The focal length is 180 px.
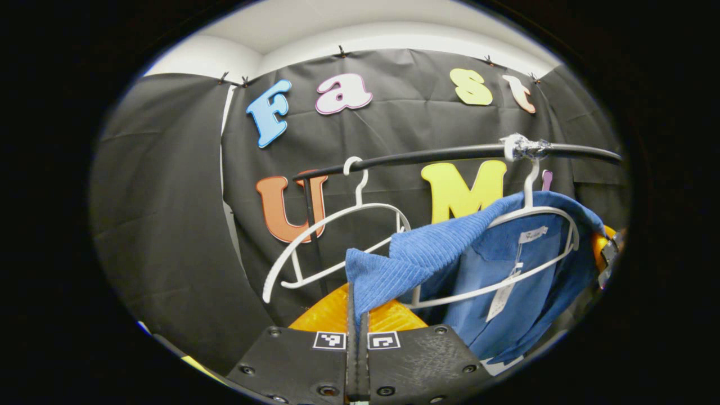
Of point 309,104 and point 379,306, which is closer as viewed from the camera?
point 379,306

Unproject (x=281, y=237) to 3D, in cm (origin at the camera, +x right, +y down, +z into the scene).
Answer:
(-29.6, 12.8, 64.1)

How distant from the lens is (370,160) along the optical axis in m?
0.256

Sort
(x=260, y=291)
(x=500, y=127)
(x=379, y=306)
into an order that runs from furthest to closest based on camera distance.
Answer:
(x=260, y=291) > (x=500, y=127) > (x=379, y=306)

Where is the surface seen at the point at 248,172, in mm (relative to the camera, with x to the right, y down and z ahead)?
(-441, -160, 617)

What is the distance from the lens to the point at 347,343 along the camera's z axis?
6.2 centimetres

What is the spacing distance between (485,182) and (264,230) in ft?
2.888

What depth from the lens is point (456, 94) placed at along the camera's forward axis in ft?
1.576

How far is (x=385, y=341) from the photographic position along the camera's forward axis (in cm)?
6.0

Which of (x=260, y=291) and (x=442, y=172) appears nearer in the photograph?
(x=442, y=172)

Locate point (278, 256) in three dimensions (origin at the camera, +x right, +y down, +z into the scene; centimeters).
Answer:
(-33.3, 23.0, 67.7)

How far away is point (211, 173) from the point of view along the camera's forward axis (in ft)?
1.722

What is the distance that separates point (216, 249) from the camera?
0.518 meters

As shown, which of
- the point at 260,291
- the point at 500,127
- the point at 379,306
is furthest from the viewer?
the point at 260,291

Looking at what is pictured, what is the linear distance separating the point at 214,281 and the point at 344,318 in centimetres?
71.5

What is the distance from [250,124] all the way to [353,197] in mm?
570

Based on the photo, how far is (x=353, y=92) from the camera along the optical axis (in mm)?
524

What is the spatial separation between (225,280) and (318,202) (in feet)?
1.784

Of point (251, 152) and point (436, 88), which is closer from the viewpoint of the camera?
point (436, 88)

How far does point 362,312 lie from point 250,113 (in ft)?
2.786

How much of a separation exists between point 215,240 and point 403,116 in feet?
2.837

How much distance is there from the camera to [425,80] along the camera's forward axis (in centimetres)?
48.9

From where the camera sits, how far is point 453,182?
539mm
